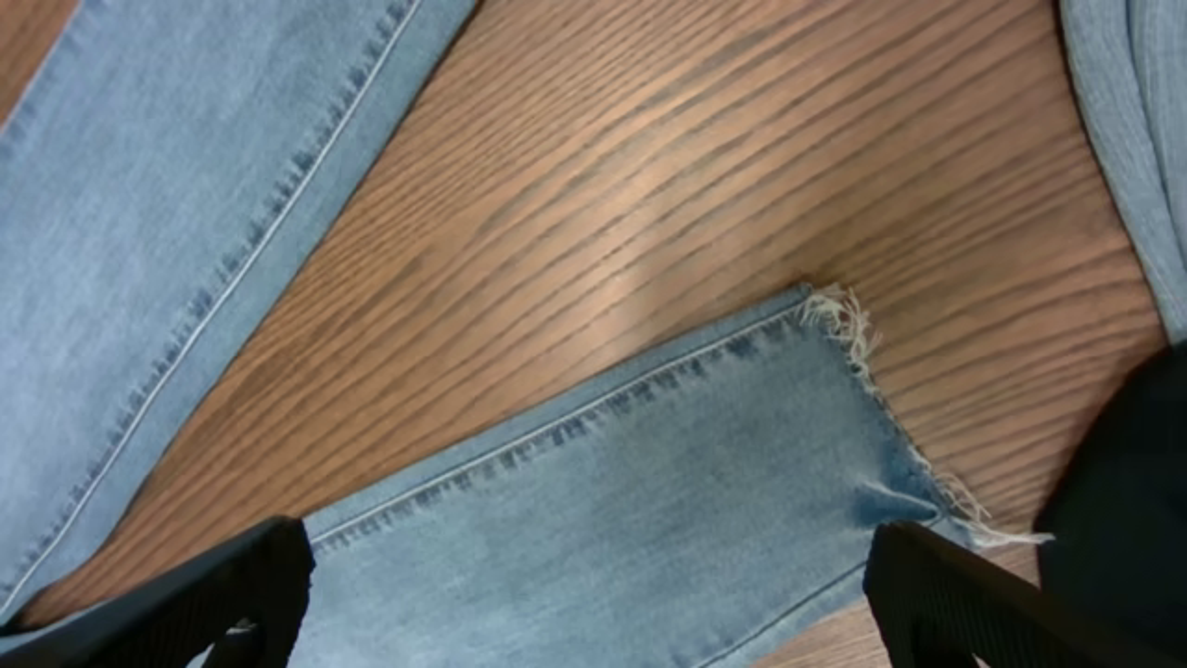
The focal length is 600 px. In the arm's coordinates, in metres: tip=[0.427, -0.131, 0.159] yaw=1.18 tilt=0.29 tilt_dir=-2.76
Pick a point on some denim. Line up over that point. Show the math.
Denim: pixel (199, 127)
Spot straight below the gripper: (669, 329)
Error right in the picture ≈ -0.227 m
Error up in the picture ≈ 0.086 m
Picture right, in the arm's axes = (cos(yaw), sin(yaw)) = (cos(1.18), sin(1.18)) = (0.381, 0.925)
Picture up, in the arm's axes = (-sin(yaw), cos(yaw)) = (-0.925, 0.381)
Move = error right * picture right + error up * picture up = -0.227 * (0.381, 0.925) + 0.086 * (-0.925, 0.381) = (-0.166, -0.177) m
Target = tip + move = (0.427, -0.131) + (-0.166, -0.177) = (0.261, -0.308) m
Length of the move = sqrt((-0.166)^2 + (-0.177)^2) = 0.243 m
Already lined up (within 0.02 m)? 0.243 >= 0.02, so no
